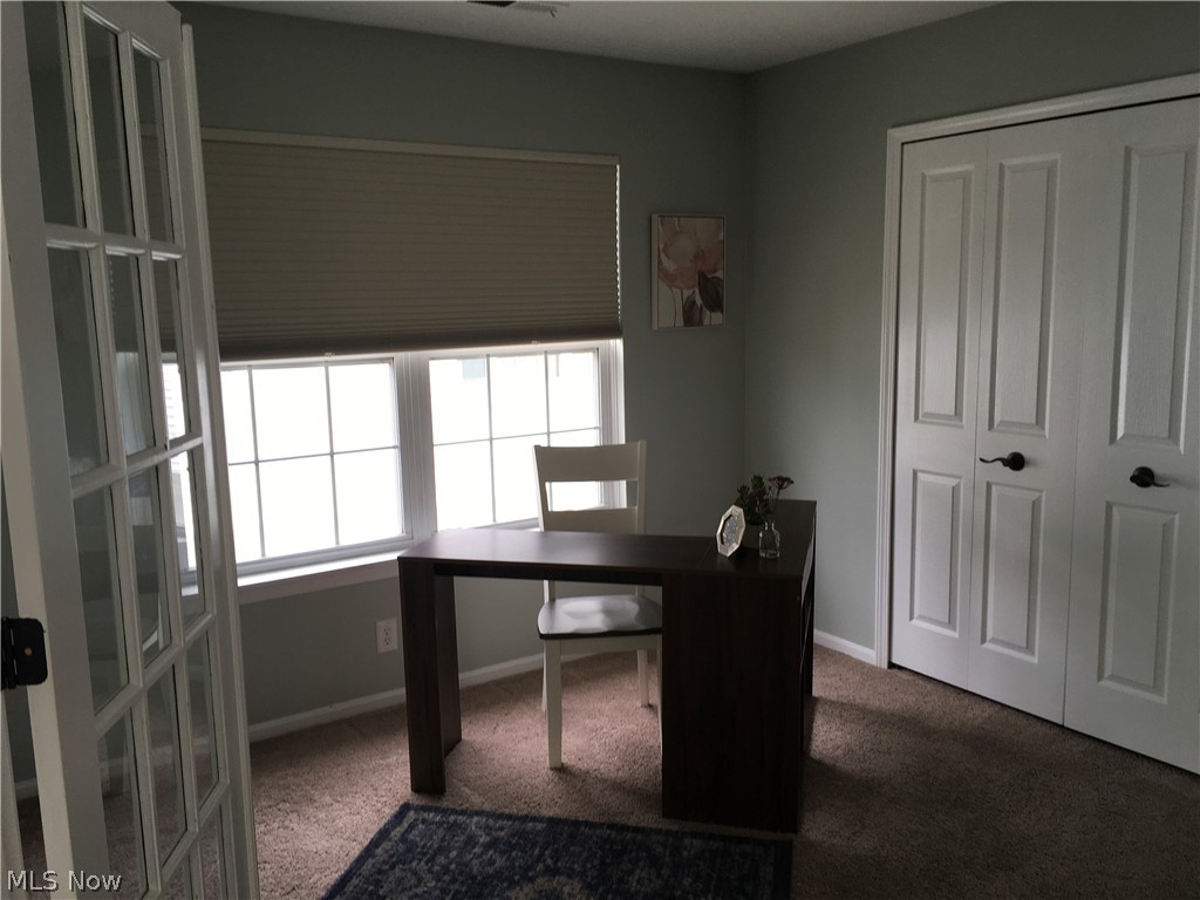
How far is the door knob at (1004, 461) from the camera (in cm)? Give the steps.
Endpoints: (980, 457), (1024, 468)
Real size ≈ 15.8 cm
Apparent size = √((1024 - 980)² + (468 - 457)²) = 45 px
Focal length ≈ 1000 px
Depth = focal length · real size / apparent size = 1000 · 15.8 / 45 = 351.1 cm
